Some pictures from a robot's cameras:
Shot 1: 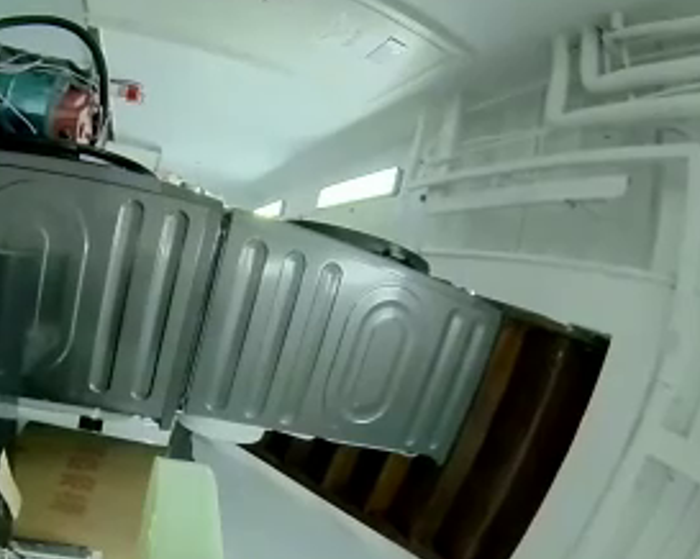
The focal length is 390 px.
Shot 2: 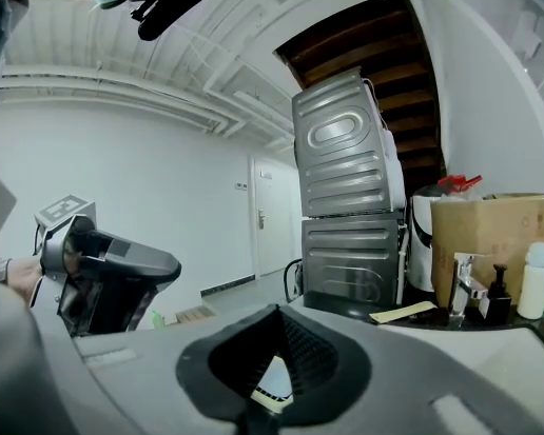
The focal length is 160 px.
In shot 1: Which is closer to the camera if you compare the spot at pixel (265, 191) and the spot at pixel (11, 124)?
The spot at pixel (11, 124), I think.
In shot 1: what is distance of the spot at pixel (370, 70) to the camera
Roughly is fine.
The spot at pixel (370, 70) sits about 2.9 meters away.
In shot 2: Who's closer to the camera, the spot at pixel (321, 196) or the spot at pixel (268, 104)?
the spot at pixel (321, 196)
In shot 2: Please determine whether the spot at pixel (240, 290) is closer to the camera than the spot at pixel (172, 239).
No.
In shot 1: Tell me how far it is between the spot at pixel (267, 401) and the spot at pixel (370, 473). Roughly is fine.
Looks like 1.4 meters.
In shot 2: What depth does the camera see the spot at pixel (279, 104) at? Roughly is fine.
2.2 meters from the camera.
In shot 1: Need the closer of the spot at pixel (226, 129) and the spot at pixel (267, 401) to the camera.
The spot at pixel (267, 401), it seems.
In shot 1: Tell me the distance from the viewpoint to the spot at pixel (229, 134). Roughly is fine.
About 4.3 meters.
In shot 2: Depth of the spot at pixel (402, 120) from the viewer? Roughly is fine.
Roughly 1.4 meters.
